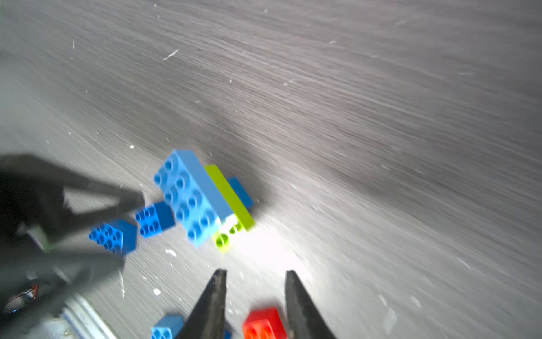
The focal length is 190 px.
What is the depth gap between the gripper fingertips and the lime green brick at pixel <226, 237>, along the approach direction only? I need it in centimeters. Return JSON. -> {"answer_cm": 5.0}
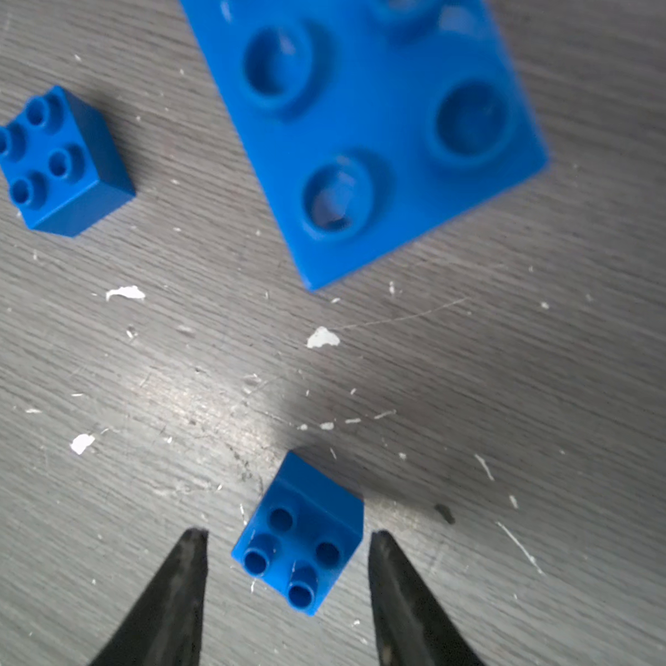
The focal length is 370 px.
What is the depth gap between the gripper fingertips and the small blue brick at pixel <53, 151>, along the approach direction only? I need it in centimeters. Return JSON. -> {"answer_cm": 6.0}
